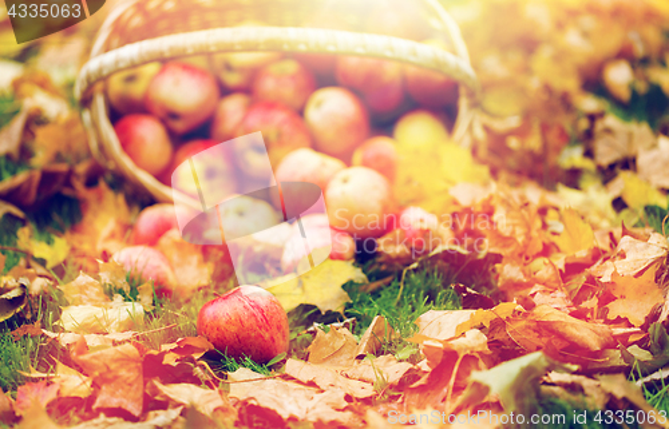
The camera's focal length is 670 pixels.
<question>Which of the basket rim and the brown dry leaf at 297,396 is the camera farther from?</question>
<answer>the basket rim</answer>
<question>So how long's the basket rim? Give it in centimeters.</question>
<answer>39.9 cm</answer>
<question>Does a 4 cm opening suffice to grasp the red apple at 245,324 across its width? Yes or no?</question>
<answer>no</answer>
<question>Measure the brown dry leaf at 297,396 to the basket rim at 274,43, straight line. Give it in centimeters.</question>
<answer>37.6 cm</answer>
